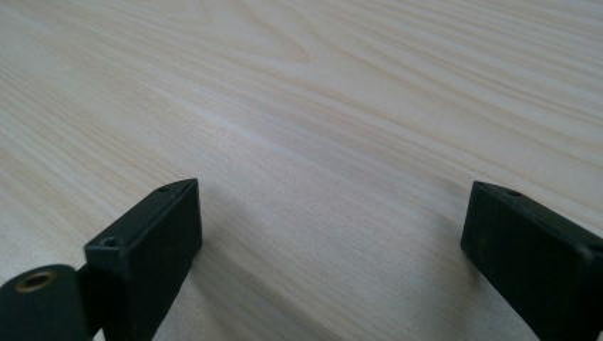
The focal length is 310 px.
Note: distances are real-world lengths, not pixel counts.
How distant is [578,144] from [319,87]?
0.103 metres

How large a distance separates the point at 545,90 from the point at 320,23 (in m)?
0.105

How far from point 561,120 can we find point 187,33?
170 millimetres

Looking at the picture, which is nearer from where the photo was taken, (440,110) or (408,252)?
(408,252)

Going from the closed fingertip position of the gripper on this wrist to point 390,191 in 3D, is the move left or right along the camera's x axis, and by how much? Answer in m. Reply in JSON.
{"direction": "right", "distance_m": 0.023}

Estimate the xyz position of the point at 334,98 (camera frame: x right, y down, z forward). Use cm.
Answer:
(1.4, -3.0, 13.0)

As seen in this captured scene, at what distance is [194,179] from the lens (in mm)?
82

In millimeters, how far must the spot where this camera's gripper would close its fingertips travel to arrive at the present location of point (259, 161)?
27

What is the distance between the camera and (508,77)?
0.135 m

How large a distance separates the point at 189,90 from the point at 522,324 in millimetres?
145

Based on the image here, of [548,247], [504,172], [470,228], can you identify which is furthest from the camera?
[504,172]

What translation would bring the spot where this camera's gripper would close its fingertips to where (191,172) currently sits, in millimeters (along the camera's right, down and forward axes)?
(-49, -6, 2)

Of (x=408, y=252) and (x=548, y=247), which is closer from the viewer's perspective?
(x=548, y=247)

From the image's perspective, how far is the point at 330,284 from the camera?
0.311 feet

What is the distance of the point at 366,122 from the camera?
0.124m

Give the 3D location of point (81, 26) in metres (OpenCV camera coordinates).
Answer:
(-0.110, -0.073, 0.154)

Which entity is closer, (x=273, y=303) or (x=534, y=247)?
(x=534, y=247)

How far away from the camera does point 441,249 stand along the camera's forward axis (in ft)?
0.326

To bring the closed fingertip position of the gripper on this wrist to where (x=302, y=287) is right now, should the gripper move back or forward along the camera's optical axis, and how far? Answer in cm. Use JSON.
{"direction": "back", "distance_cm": 1.8}

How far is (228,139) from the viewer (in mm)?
121

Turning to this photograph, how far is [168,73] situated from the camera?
13.8 cm

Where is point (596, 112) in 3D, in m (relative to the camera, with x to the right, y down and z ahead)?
(0.120, -0.023, 0.125)

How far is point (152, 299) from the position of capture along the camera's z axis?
6.3cm

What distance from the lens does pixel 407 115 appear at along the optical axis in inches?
4.94

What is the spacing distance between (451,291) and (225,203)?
7.8cm

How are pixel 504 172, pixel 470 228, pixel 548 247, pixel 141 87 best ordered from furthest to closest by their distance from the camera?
pixel 141 87 → pixel 504 172 → pixel 470 228 → pixel 548 247
